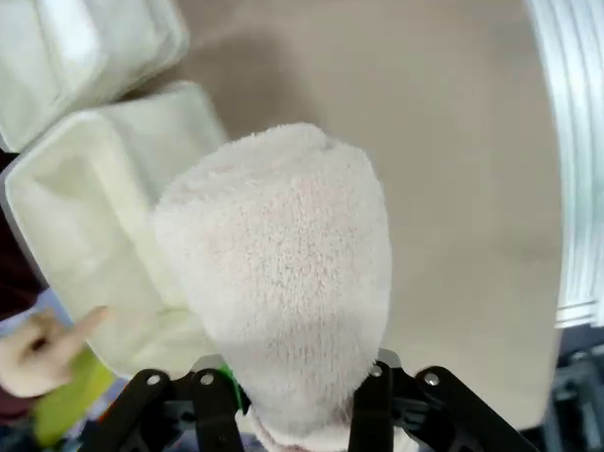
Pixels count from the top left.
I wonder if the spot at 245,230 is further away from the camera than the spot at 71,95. No
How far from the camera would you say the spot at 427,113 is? Roughly 28.7 centimetres
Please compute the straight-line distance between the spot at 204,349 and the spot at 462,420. Roughly 35.1 centimetres
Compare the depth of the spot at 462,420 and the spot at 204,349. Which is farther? The spot at 204,349
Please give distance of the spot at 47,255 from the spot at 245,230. Roughly 37.7 centimetres
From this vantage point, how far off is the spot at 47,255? Roughly 34.4 centimetres
